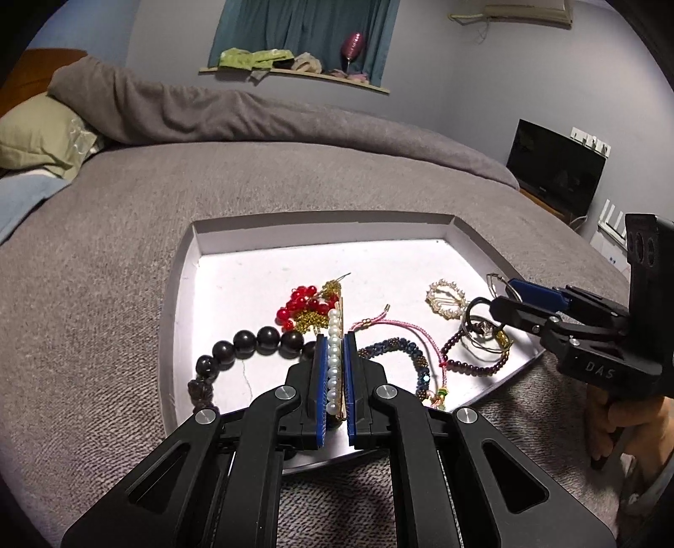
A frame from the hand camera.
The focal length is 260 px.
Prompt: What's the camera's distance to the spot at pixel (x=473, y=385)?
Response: 16 centimeters.

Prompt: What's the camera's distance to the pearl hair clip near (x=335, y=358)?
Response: 11 centimeters.

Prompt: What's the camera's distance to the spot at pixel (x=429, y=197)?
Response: 48 centimeters.

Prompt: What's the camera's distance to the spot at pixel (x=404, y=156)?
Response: 76 centimeters.

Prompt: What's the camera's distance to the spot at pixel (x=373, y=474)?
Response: 10 centimeters.

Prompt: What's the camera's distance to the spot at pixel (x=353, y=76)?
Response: 188 centimeters.

